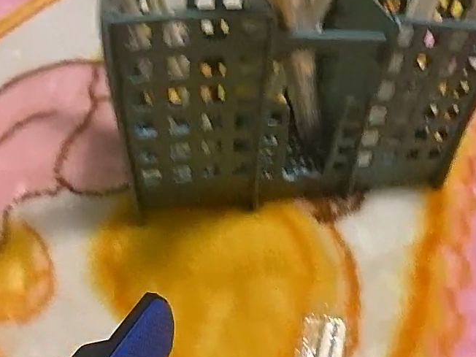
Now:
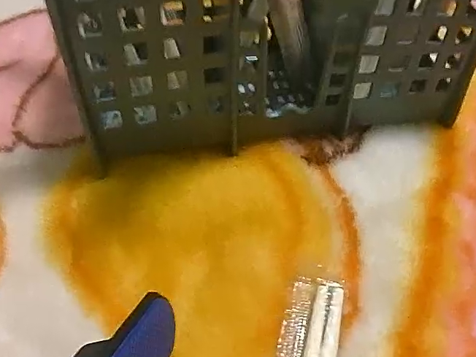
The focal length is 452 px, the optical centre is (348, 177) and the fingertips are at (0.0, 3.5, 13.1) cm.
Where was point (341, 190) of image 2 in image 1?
[345, 243]
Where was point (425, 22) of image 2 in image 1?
[419, 102]
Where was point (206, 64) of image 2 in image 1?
[235, 136]
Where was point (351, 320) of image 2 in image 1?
[352, 351]
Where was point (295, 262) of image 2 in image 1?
[306, 303]
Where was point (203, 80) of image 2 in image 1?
[232, 149]
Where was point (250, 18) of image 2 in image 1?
[272, 97]
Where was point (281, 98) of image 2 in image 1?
[294, 162]
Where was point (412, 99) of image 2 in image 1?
[407, 166]
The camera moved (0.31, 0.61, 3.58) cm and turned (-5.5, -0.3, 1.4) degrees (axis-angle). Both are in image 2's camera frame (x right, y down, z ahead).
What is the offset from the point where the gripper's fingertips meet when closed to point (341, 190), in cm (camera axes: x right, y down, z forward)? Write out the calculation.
In image 1: (345, 243)
Lens distortion: small
Without the rotation = (345, 243) rotated by (5.5, 0.3, -1.4) degrees = (348, 199)
Disparity in y = 199 - 190 = 9 px, too small to triangulate
Depth by eye: about 18.7 cm
Right of the camera = (x - centre x) * depth / focal length = (341 - 348) * 18.7 / 452 = -0.3 cm
Down from the camera = (y - centre y) * depth / focal length = (190 - 177) * 18.7 / 452 = 0.5 cm
From the fingertips = (right, down, depth) - fingertips = (-0.3, 0.5, 18.7) - (0.0, 3.5, 13.1) = (-0.3, -3.0, 5.6) cm
If I closed now, would that point be between the fingertips? no
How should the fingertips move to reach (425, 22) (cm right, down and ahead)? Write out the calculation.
In image 1: (419, 102)
Lens distortion: too large to triangulate
Depth by eye: about 17.2 cm
Right of the camera: about 3.1 cm
Down from the camera: about -6.2 cm
From the fingertips = (right, down, depth) - fingertips = (3.1, -6.2, 17.2) - (0.0, 3.5, 13.1) = (3.1, -9.7, 4.1) cm
If I closed now, would that point be between the fingertips? no
